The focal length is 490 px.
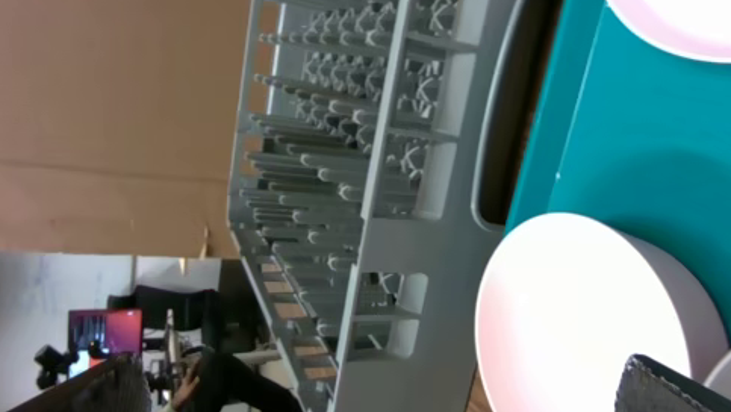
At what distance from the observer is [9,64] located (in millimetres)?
710

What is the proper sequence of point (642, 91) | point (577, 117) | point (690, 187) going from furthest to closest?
point (577, 117)
point (642, 91)
point (690, 187)

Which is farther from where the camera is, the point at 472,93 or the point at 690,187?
the point at 472,93

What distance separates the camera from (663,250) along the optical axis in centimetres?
22.1

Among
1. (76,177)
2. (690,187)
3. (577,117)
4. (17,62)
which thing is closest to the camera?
(690,187)

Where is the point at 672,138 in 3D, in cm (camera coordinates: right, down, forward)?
(14.2, -3.1, 22.1)

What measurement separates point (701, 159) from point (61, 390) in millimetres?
239

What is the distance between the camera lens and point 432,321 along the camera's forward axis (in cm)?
32.3

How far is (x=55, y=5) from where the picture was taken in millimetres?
709

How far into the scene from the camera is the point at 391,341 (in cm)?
32.6

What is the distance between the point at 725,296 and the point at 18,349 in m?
4.408

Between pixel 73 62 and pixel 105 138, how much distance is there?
0.390 feet

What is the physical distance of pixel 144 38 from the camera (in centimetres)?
76.2

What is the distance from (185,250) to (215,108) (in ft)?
0.850

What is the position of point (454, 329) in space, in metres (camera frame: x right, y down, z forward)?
(0.061, 0.083, 0.331)

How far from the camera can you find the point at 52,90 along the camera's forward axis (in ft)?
2.421

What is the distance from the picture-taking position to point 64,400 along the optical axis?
0.243 feet

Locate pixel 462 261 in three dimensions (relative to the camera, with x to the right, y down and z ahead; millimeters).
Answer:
(63, 36, 317)

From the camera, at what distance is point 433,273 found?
312 millimetres

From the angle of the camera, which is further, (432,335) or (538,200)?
(432,335)

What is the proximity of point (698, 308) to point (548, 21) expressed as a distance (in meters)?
0.183

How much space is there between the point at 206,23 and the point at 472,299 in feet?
2.180
